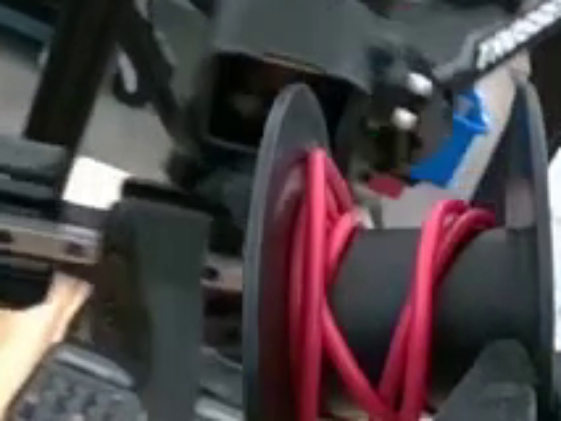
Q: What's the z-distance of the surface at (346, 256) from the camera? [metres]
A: about 0.126 metres
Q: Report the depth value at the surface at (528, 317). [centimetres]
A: about 10.1 centimetres
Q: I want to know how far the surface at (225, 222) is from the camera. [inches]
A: about 10.7 inches
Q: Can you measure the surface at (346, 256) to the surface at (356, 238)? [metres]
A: about 0.004 metres
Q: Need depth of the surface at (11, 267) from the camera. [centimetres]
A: about 28.6 centimetres
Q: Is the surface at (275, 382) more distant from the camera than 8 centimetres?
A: yes
